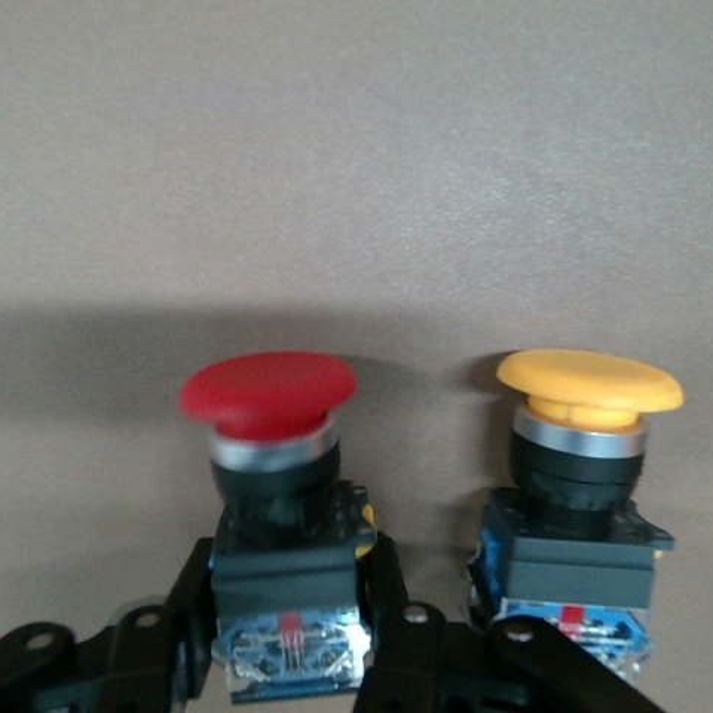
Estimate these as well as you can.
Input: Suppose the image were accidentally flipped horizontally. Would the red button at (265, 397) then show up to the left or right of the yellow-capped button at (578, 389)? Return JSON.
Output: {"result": "right"}
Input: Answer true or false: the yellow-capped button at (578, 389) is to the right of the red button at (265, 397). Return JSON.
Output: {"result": "true"}
